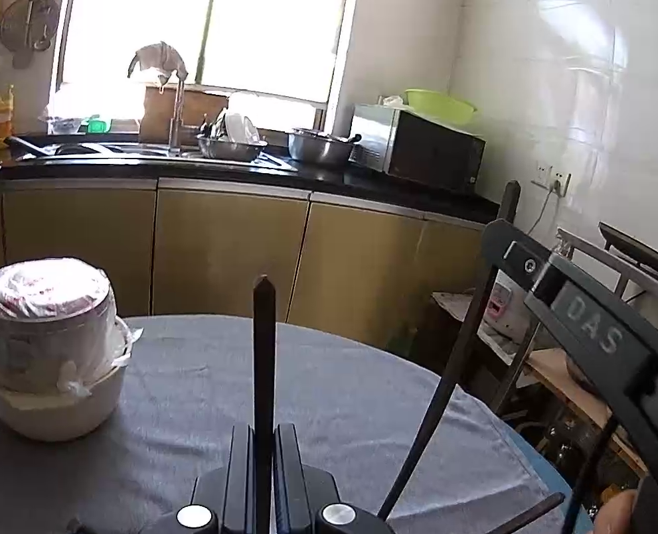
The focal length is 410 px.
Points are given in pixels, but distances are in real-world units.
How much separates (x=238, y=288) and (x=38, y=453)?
2.872ft

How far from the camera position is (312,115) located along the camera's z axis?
1.717 meters

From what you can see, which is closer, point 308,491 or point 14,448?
point 308,491

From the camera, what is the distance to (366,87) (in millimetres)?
1692

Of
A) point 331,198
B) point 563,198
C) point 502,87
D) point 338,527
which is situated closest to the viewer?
point 338,527

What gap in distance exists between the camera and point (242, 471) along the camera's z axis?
9.6 cm

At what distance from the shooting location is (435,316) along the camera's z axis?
142.7cm

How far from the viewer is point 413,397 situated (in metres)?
0.564

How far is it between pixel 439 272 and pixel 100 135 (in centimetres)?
133.6

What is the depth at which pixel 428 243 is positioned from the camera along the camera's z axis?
137.7 centimetres

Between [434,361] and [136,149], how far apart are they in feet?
4.141

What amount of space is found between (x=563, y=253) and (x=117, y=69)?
1586 millimetres

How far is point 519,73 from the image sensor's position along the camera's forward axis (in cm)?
144.7

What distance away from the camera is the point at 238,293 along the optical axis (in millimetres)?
1168

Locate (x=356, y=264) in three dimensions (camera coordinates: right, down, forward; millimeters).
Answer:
(89, -9, 1294)

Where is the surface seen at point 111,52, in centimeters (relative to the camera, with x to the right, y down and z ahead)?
(-78.7, -88.4, 127.4)

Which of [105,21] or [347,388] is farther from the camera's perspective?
[105,21]

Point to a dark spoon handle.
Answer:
(263, 355)
